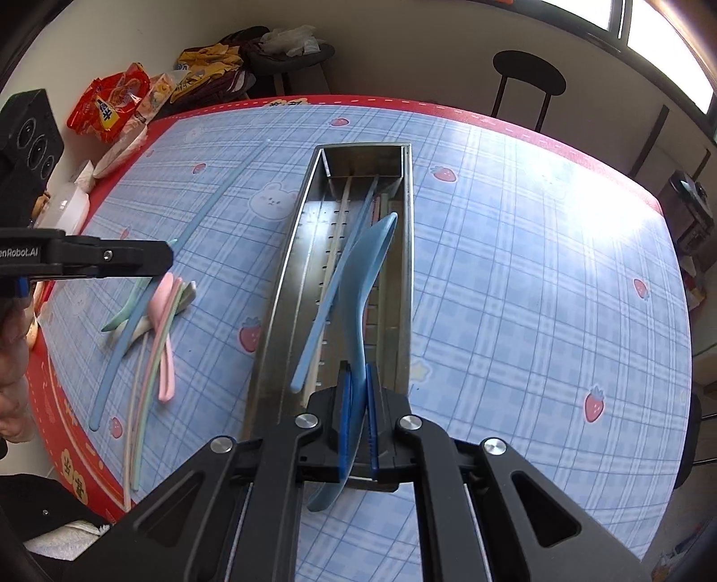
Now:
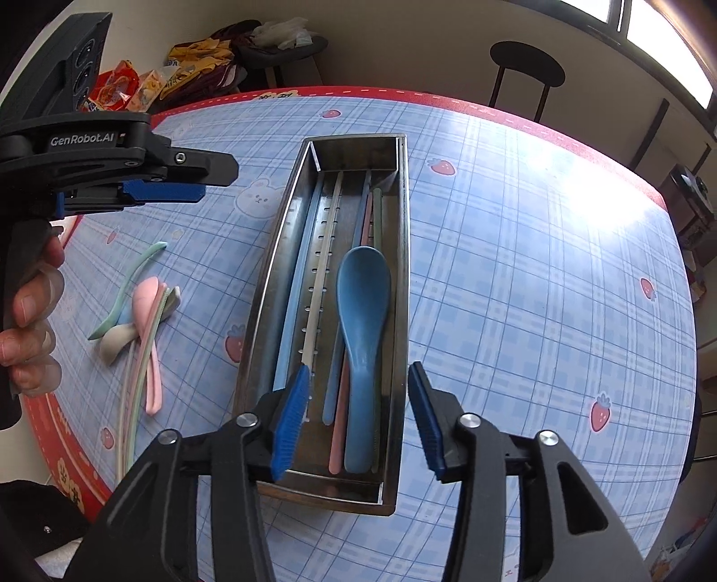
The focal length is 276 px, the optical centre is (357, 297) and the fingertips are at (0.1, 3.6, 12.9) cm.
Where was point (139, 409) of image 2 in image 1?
[151, 398]
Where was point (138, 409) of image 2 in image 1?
[150, 398]
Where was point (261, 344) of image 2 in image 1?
[275, 336]
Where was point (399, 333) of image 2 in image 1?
[404, 325]
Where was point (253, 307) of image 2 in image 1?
[268, 303]
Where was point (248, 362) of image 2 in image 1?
[263, 352]
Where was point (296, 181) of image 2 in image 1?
[308, 185]
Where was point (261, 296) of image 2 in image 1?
[276, 292]
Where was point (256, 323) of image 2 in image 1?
[271, 316]
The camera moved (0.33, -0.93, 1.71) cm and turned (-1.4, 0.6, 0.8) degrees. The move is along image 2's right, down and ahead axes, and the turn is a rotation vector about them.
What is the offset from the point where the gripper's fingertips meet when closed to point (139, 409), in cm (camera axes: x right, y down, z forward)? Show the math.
In image 1: (151, 398)
Lens distortion: too large to triangulate
Depth ≈ 18.5 cm
Right of the camera ≈ -20.8 cm
Down from the camera ≈ 10.7 cm
From the fingertips = (right, down, depth) - fingertips = (-20.8, 10.7, 18.5) - (0.1, 3.6, 12.9) = (-20.9, 7.1, 5.6) cm
Between the fingers? no
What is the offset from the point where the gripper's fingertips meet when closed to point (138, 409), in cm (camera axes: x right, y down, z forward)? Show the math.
In image 1: (150, 398)
Lens distortion: too large to triangulate
Depth ≈ 17.8 cm
Right of the camera ≈ -20.1 cm
Down from the camera ≈ 10.3 cm
From the fingertips = (right, down, depth) - fingertips = (-20.1, 10.3, 17.8) - (0.1, 3.6, 12.9) = (-20.2, 6.7, 4.9) cm
Between the fingers? no
